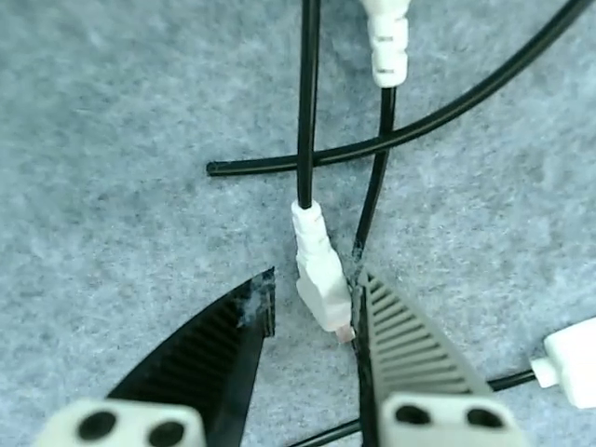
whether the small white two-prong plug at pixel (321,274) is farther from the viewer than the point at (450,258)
No.

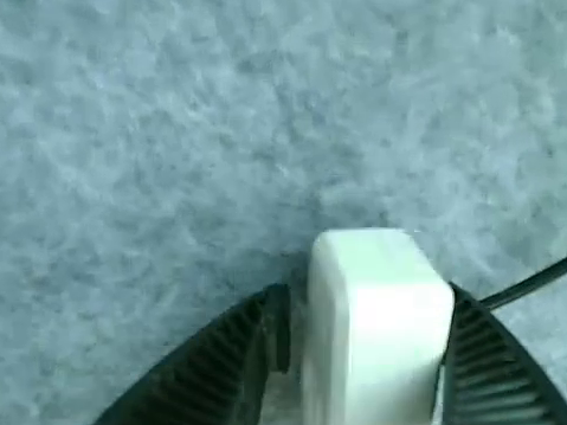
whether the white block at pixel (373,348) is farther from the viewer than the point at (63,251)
No.

